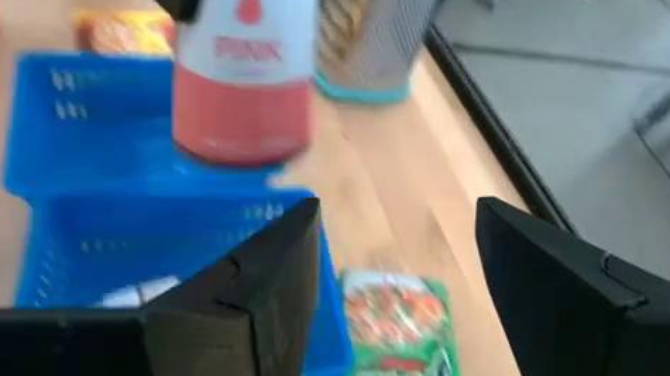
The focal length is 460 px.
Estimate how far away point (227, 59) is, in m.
0.092
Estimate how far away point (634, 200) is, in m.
2.018
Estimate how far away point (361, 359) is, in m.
0.248
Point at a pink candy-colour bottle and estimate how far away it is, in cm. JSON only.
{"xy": [246, 44], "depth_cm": 9.1}
